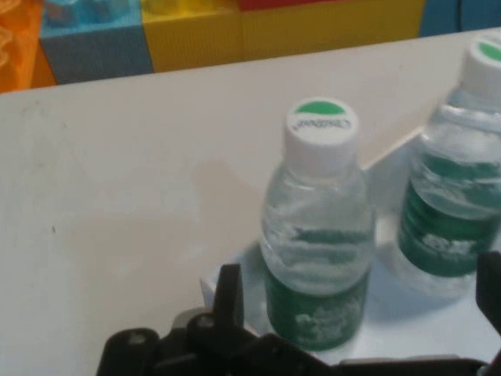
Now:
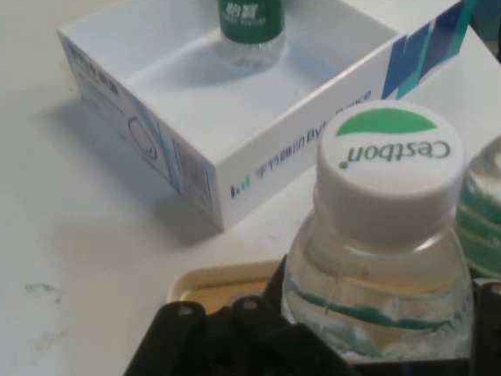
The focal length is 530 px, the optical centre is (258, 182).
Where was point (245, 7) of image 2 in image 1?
[456, 244]
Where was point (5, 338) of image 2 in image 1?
out of view
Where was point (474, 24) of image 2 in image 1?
out of view
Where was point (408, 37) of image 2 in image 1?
out of view
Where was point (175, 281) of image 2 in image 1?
out of view
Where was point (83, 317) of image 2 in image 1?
out of view
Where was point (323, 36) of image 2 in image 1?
out of view
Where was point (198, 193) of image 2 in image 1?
out of view
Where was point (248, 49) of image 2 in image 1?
[440, 282]
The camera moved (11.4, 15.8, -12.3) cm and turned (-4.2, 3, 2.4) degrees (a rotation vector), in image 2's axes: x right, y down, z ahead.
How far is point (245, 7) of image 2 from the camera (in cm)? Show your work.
In image 1: (456, 244)
Lens distortion: small
With the camera's turn undone = (456, 244) rotated by (4.2, -3, -2.4) degrees = (426, 197)
Disparity in y = 197 - 7 = 190 px
Pixels from centre = 197 - 182 = 15 px
Depth = (focal length × move down - pixels from centre × move ahead) / disparity = (530 × 15.8 - 15 × (-12.3)) / 190 = (8374 - (-184.5)) / 190 = 8558.5 / 190 = 45.0 cm
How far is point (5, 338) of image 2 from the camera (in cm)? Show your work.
In image 1: out of view, so can't triangulate
Depth by eye ≈ 35.2 cm
